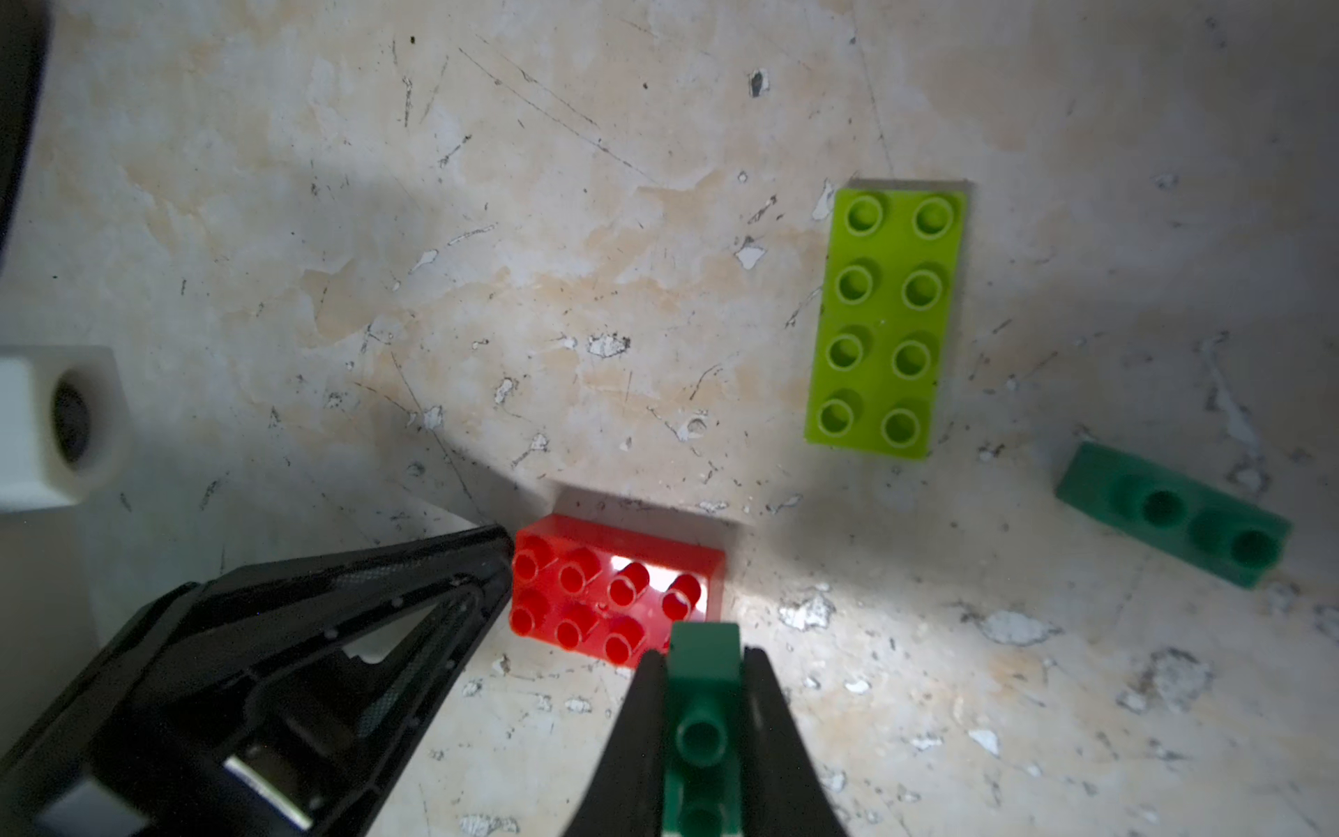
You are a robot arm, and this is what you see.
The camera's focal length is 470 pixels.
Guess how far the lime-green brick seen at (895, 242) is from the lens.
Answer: roughly 118 millimeters
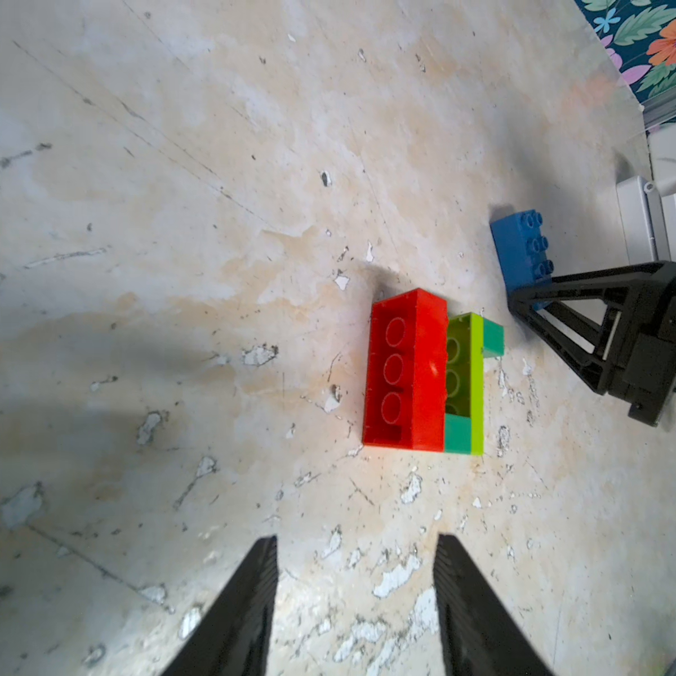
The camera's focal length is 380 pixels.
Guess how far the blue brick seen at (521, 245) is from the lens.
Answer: roughly 258 millimeters
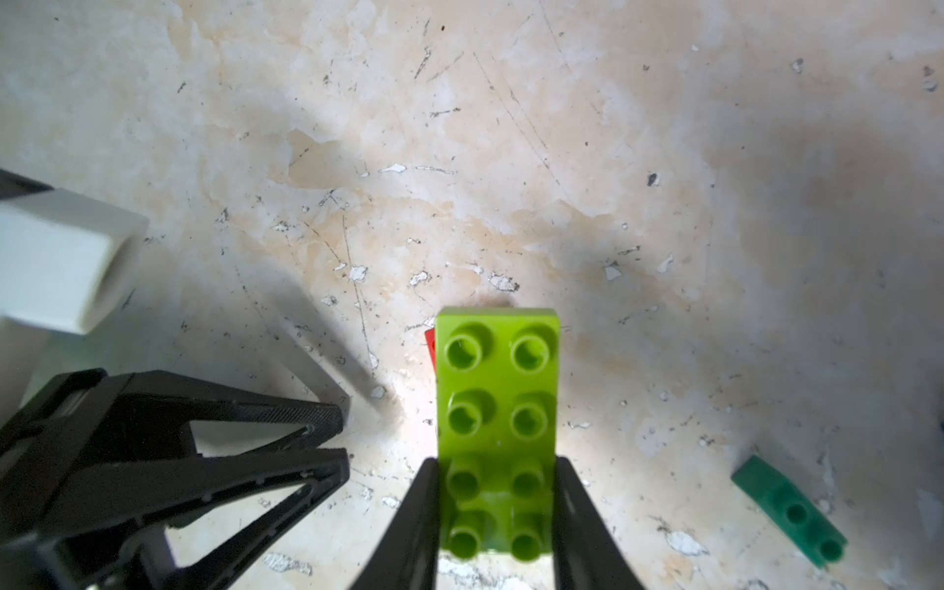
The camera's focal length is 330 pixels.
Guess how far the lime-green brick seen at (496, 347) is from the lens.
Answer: roughly 82 millimeters
